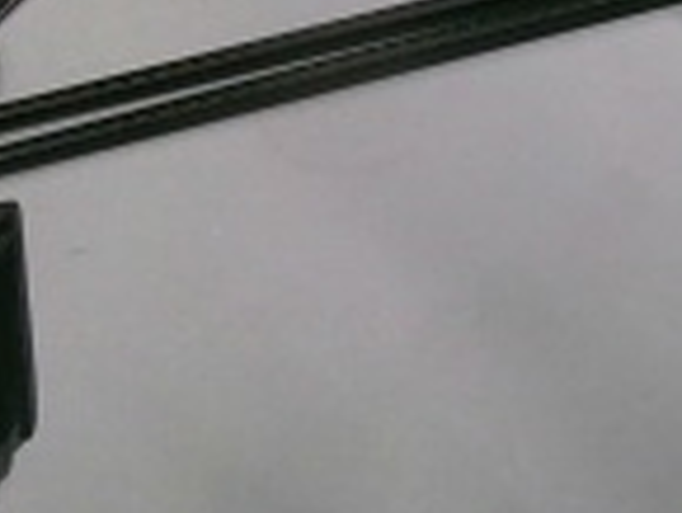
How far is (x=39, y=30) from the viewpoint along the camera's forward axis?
22.5 centimetres

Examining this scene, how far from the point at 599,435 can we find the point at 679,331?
0.023 metres

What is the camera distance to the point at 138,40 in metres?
0.219

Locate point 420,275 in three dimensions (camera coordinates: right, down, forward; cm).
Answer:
(1.4, 0.3, 17.6)

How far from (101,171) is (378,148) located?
53 mm

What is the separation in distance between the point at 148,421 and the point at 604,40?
0.384 ft

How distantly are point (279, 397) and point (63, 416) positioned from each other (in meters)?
0.034

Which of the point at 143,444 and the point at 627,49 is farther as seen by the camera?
the point at 627,49

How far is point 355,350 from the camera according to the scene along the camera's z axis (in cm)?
16.9

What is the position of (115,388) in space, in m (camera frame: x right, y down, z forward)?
(-0.036, 0.021, 0.170)

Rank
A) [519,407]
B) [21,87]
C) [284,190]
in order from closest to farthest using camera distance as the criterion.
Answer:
[519,407]
[284,190]
[21,87]

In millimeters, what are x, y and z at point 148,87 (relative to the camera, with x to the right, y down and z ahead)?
(-39, -35, 208)

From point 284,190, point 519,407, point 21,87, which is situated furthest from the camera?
point 21,87

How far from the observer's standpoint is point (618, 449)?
0.508 ft

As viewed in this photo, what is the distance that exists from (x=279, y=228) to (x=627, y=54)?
3.15 inches

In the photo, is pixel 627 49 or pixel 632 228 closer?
pixel 632 228

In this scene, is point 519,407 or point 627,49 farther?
point 627,49

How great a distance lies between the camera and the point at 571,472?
0.503 feet

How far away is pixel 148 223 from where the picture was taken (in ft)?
0.622

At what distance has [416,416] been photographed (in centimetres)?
16.1

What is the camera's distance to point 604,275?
173mm

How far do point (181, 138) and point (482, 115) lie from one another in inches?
2.32

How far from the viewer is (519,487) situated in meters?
0.153
